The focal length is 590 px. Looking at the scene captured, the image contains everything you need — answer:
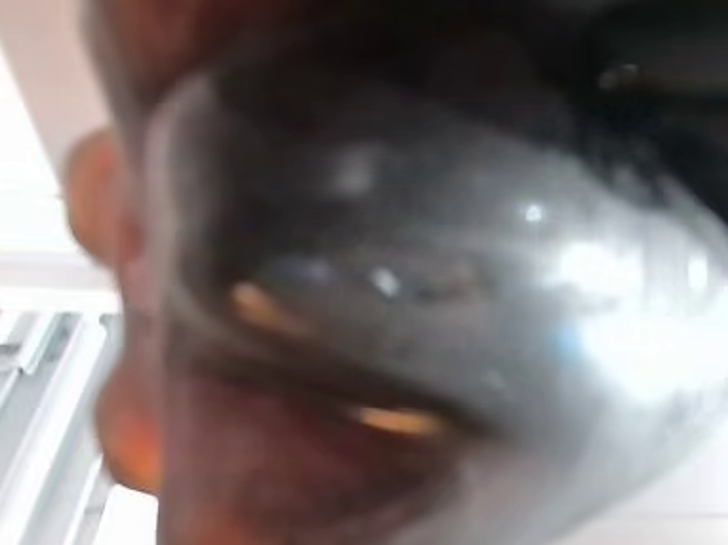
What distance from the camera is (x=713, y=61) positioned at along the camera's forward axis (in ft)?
0.183

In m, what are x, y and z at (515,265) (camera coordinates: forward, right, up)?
(0.063, 0.016, 0.001)

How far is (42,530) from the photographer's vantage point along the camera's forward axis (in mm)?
351

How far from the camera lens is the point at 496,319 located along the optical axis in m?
0.064

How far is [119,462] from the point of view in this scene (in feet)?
0.259

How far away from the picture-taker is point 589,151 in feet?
0.207

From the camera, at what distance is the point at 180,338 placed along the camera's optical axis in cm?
6.5

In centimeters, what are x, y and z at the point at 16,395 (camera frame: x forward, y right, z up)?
(42.9, -23.4, -8.6)

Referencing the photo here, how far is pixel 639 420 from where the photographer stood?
0.073m

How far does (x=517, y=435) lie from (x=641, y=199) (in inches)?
1.22

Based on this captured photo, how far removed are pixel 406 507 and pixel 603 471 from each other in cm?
2.8

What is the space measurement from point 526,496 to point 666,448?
2.0 centimetres

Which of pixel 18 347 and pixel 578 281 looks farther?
pixel 18 347

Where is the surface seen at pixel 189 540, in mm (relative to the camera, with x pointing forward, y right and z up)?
(64, -19, -29)

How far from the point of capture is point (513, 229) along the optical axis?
2.40 inches

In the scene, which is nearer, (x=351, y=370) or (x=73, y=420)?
(x=351, y=370)

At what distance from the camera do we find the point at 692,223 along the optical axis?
0.225ft

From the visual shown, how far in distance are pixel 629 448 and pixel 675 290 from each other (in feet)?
0.072

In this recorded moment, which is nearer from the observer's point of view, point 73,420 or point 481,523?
point 481,523

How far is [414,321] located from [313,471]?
0.020 m
